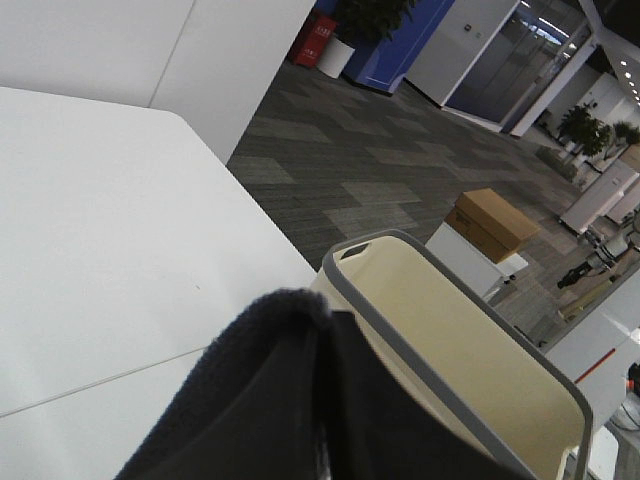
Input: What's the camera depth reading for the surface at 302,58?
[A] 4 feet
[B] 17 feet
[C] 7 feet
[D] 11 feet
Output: [B] 17 feet
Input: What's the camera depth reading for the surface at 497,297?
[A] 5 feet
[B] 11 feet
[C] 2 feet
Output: [B] 11 feet
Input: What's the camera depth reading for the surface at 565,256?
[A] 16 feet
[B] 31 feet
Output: [A] 16 feet
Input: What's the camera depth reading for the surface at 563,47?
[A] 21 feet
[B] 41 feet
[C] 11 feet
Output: [A] 21 feet
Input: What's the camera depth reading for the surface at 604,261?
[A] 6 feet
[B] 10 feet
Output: [A] 6 feet
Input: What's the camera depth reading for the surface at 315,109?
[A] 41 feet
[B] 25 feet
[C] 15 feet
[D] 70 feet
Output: [C] 15 feet
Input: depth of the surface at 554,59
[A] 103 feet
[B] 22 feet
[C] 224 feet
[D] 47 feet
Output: [B] 22 feet
